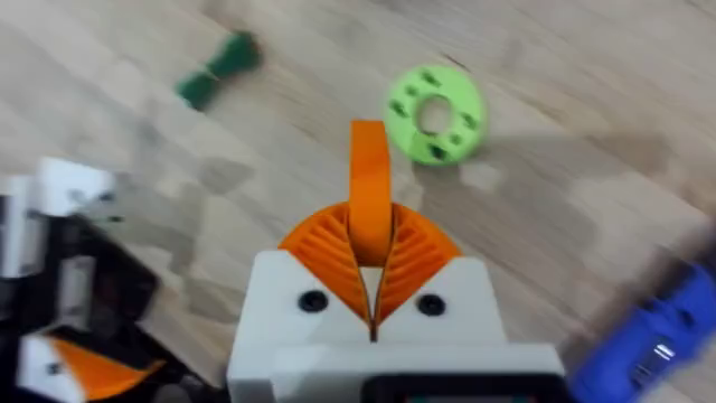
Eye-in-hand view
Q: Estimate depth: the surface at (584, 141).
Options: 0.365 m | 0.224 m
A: 0.365 m
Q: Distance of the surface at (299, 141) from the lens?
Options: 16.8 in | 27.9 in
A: 16.8 in
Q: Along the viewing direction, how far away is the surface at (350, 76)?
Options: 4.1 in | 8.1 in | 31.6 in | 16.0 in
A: 16.0 in
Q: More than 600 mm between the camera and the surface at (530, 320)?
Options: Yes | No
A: No
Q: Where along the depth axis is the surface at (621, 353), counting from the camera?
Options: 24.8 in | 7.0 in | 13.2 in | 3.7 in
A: 13.2 in
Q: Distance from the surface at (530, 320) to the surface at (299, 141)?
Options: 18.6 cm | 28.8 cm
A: 28.8 cm
